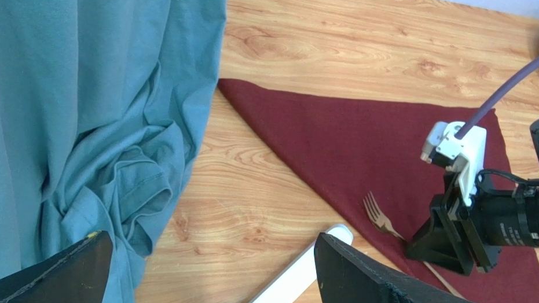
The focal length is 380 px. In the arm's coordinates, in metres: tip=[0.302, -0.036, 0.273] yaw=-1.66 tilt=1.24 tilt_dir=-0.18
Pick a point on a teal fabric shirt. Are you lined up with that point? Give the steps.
Teal fabric shirt: at (27, 88)
Going straight down, the gripper lands at: (150, 298)
Offset right in the image ≈ -0.100 m
Offset up in the image ≈ 0.106 m
Image right, in the arm's axes = (cos(yaw), sin(yaw)) = (cos(-1.66), sin(-1.66)) = (-0.089, -0.996)
Image up, in the arm's axes = (-sin(yaw), cos(yaw)) = (0.996, -0.089)
Move = offset right * image right + offset up * image up = -0.100 * (-0.089, -0.996) + 0.106 * (0.996, -0.089) = (0.114, 0.090) m
New position = tip + move = (0.302, -0.036) + (0.114, 0.090) = (0.416, 0.054) m
Distance to move = sqrt(0.114^2 + 0.090^2) = 0.145 m
Lined up (within 0.02 m)? 0.145 >= 0.02, so no
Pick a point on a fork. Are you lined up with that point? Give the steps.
Fork: at (377, 218)
Going straight down, the gripper lands at: (150, 298)
Offset right in the image ≈ 0.288 m
Offset up in the image ≈ 0.111 m
Image right, in the arm's axes = (cos(yaw), sin(yaw)) = (cos(-1.66), sin(-1.66)) = (-0.089, -0.996)
Image up, in the arm's axes = (-sin(yaw), cos(yaw)) = (0.996, -0.089)
Move = offset right * image right + offset up * image up = 0.288 * (-0.089, -0.996) + 0.111 * (0.996, -0.089) = (0.085, -0.297) m
New position = tip + move = (0.302, -0.036) + (0.085, -0.297) = (0.387, -0.333) m
Distance to move = sqrt(0.085^2 + (-0.297)^2) = 0.309 m
Lined up (within 0.02 m)? 0.309 >= 0.02, so no
